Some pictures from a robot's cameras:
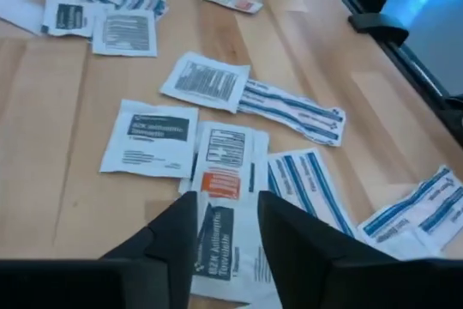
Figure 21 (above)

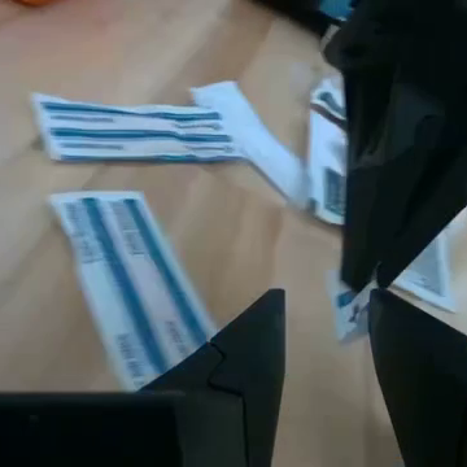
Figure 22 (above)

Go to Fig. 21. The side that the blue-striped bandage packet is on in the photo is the right.
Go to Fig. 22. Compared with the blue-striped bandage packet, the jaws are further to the right in the image.
